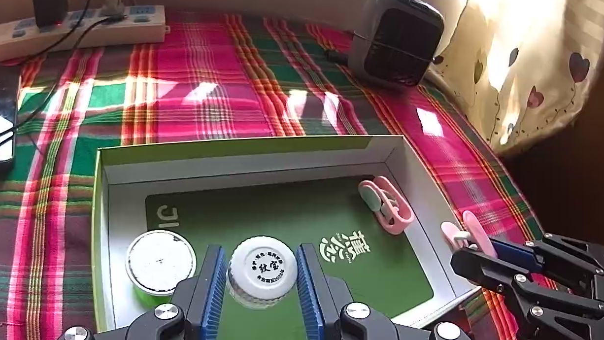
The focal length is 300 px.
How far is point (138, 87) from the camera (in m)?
0.265
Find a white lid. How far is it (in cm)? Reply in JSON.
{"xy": [159, 263], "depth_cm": 13.4}
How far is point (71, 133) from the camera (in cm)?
21.0
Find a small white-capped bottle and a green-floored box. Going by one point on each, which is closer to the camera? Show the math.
Small white-capped bottle: at (261, 275), depth ≈ 11.0 cm
Green-floored box: at (249, 157), depth ≈ 20.9 cm
Comparison: 11.0 < 20.9
Closer: small white-capped bottle
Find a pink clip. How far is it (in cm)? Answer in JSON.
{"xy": [386, 207], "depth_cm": 21.7}
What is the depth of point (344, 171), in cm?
24.6
